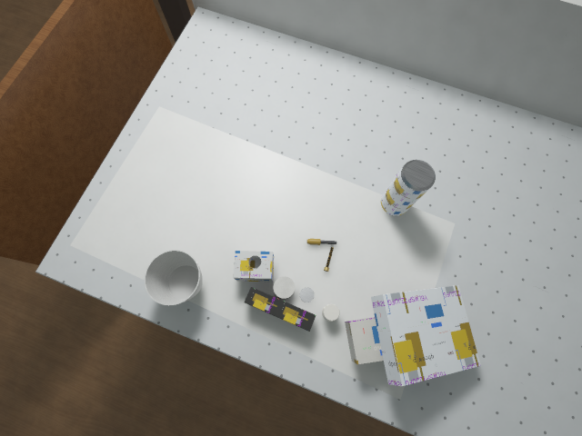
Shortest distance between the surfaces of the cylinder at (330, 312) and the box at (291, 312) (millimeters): 13
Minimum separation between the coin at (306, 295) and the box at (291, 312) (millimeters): 14
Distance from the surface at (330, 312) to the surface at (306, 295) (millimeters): 56
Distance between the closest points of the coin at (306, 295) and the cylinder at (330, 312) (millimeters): 23
